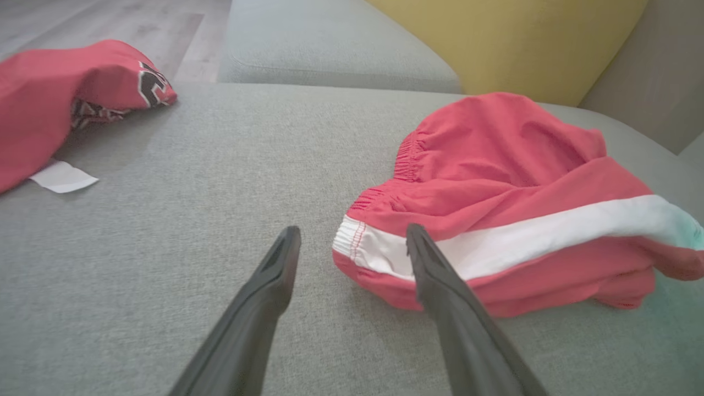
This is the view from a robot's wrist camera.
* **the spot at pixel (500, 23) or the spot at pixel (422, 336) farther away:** spot at pixel (500, 23)
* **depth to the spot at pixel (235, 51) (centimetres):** 53.4
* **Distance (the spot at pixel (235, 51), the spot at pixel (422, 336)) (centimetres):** 61.3
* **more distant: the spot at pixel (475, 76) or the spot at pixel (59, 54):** spot at pixel (475, 76)
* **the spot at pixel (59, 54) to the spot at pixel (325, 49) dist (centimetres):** 45.5
